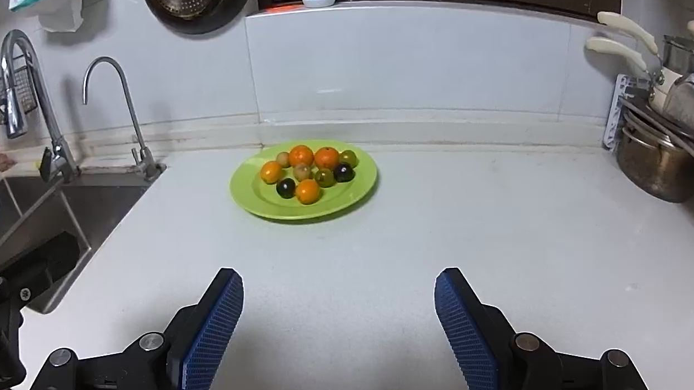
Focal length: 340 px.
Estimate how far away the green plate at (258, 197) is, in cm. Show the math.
True size: about 21.9 cm
Edge pixels: (230, 190), (377, 169)
Apparent size = sqrt((377 - 230)^2 + (190 - 169)^2) = 148 px
Distance = focal length * true size / apparent size = 340 * 21.9 / 148 = 50.3 cm
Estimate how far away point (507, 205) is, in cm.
43.9
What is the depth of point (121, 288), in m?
0.345
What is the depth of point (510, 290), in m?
0.316
